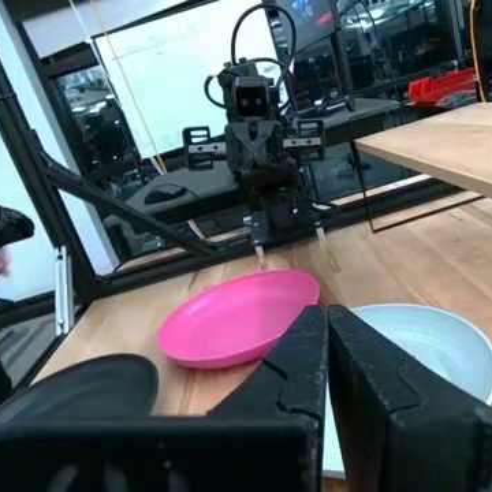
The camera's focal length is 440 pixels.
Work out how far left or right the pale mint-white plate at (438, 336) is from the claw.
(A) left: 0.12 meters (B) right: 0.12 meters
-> B
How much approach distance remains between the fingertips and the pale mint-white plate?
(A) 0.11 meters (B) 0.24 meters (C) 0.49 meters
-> B
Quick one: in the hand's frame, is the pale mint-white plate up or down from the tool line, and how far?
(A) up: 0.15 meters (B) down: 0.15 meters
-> B
